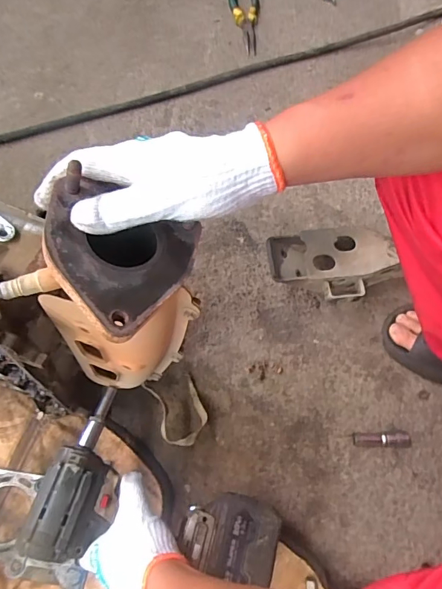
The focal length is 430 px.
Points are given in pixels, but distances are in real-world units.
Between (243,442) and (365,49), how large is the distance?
2.770 feet

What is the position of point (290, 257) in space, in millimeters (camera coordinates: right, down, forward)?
(113, -60, 699)

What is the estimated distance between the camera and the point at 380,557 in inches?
23.43

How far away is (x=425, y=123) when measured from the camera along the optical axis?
295 millimetres

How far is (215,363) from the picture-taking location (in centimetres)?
67.9

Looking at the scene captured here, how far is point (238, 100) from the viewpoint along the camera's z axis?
0.88m

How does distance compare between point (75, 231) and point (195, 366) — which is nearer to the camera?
point (75, 231)

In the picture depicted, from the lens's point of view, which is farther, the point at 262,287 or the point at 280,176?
the point at 262,287

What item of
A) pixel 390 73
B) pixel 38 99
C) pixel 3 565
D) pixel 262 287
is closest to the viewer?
pixel 390 73

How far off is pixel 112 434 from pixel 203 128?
602mm

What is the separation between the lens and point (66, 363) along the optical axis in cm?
59.3

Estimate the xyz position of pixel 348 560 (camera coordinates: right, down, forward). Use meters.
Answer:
(0.172, 0.362, 0.588)

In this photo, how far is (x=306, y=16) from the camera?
38.31 inches

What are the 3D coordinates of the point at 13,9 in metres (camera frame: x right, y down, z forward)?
(-0.471, -0.649, 0.978)

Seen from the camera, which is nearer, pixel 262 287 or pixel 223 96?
pixel 262 287

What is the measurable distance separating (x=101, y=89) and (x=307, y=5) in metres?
0.51

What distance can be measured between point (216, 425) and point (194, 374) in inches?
3.28

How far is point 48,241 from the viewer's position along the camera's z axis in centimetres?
28.6

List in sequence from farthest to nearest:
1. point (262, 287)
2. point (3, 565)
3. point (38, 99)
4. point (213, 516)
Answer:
point (38, 99) > point (262, 287) > point (3, 565) > point (213, 516)

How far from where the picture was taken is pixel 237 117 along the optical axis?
0.88 m

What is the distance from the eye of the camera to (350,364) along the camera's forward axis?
68.7 centimetres

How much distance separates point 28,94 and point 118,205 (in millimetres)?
741

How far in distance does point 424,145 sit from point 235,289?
1.478ft
